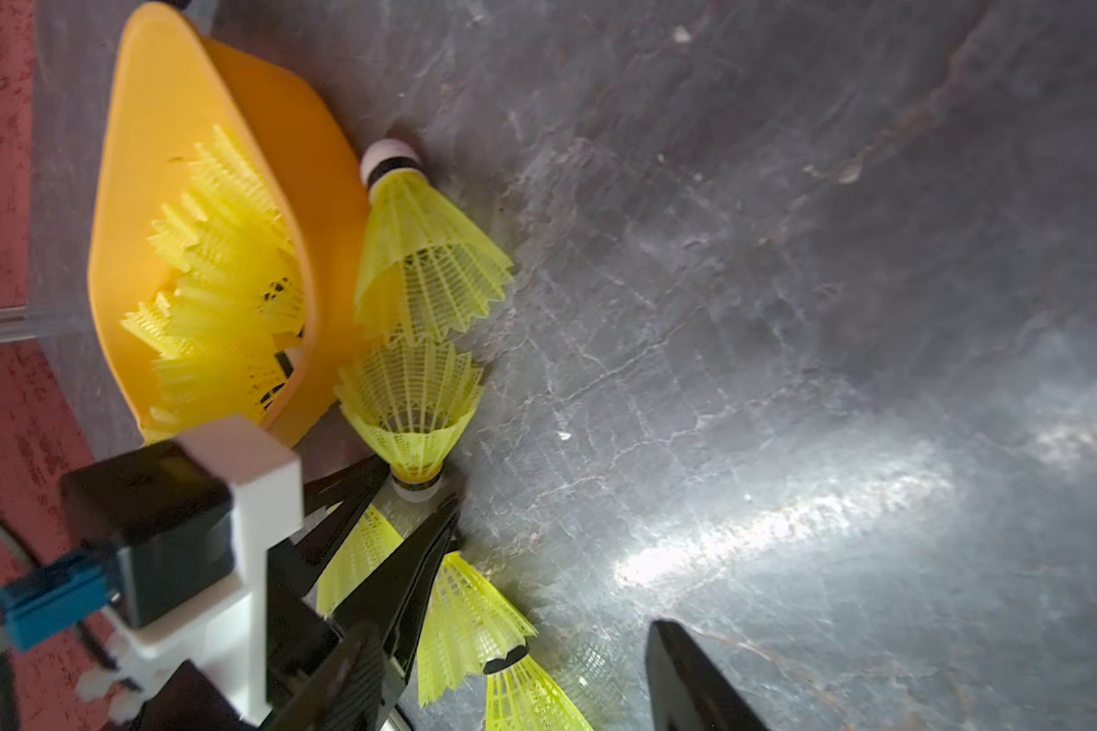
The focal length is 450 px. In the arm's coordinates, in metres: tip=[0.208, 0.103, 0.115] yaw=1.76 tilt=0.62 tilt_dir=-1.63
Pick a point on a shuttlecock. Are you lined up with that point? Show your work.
Shuttlecock: pixel (428, 230)
Spot straight below the gripper: (669, 459)
Gap right in the picture ≈ -0.082 m
Gap up in the picture ≈ 0.079 m
Picture right, in the arm's axes = (cos(yaw), sin(yaw)) = (cos(1.76), sin(1.76)) = (-0.188, 0.982)
Picture up, in the arm's axes = (-sin(yaw), cos(yaw)) = (-0.982, -0.188)
Move = gap right × picture right + gap up × picture up = -0.082 × (-0.188, 0.982) + 0.079 × (-0.982, -0.188) = (-0.062, -0.095) m
New position = tip + move = (0.208, 0.103) + (-0.062, -0.095) = (0.146, 0.008) m
Length of the move = √((-0.062)² + (-0.095)²) = 0.113 m
Lined up (within 0.02 m)? 0.113 ≥ 0.02, so no
